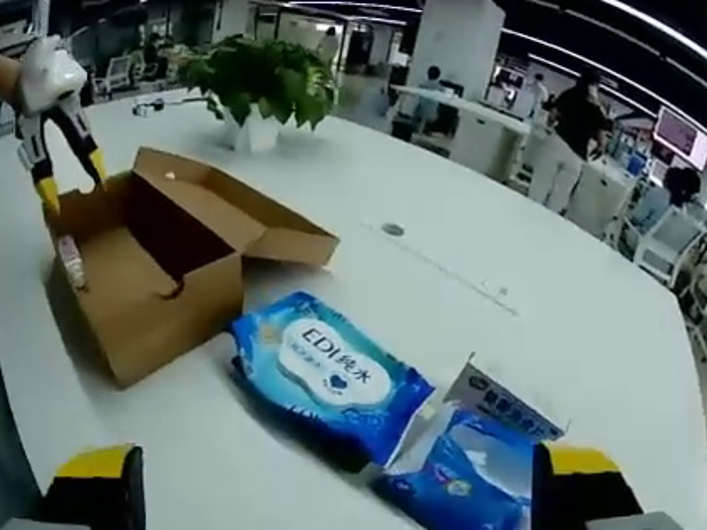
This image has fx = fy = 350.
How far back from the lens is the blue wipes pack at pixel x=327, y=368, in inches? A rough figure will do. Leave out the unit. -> 11
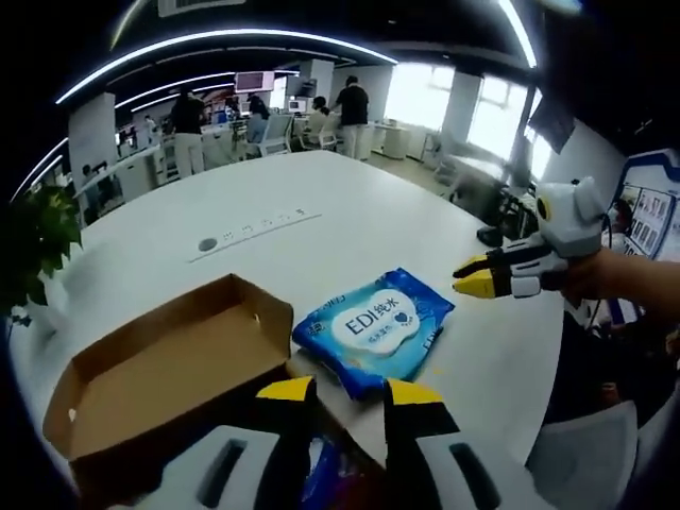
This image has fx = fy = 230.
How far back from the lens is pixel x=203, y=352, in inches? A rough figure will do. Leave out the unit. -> 7
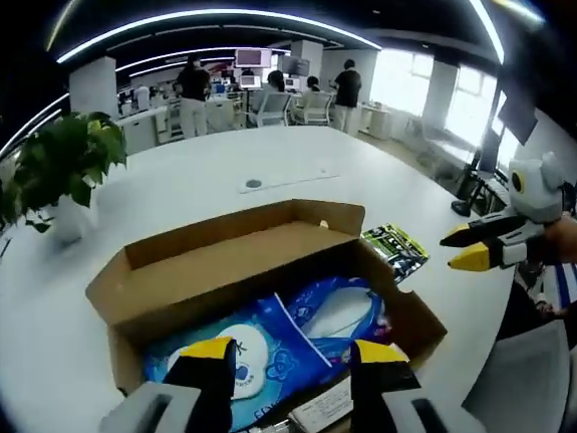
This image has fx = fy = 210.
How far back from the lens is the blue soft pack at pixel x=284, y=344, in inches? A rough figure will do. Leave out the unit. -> 7
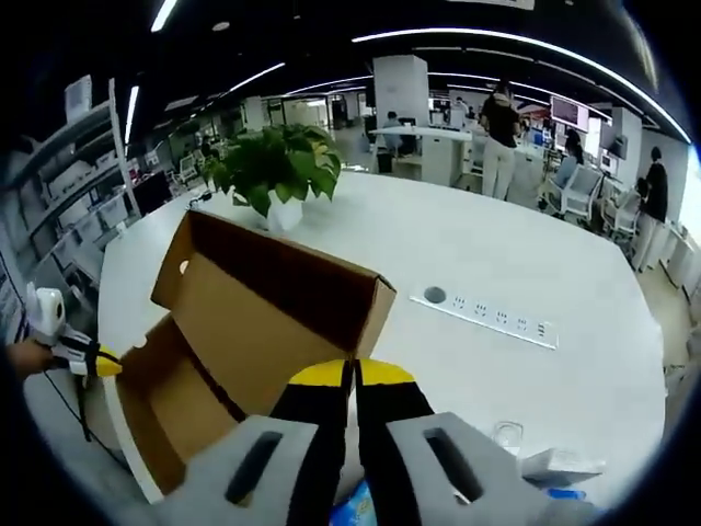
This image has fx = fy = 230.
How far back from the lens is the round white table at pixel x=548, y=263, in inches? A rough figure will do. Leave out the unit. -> 16
